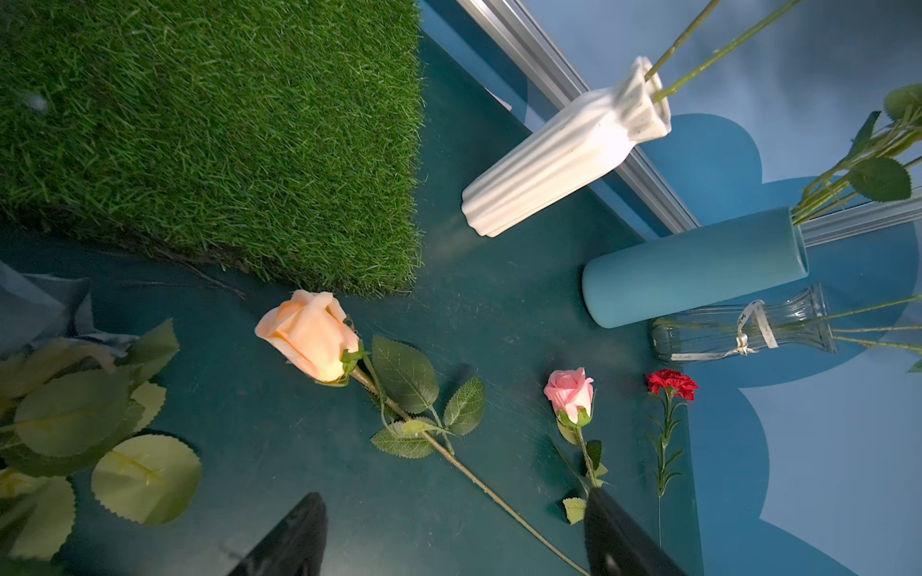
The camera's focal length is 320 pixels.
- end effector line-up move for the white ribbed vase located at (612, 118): right by 11 cm, up by 10 cm
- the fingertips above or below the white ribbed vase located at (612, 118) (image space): below
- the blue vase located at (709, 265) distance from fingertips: 37 cm
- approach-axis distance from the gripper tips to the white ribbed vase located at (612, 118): 19 cm
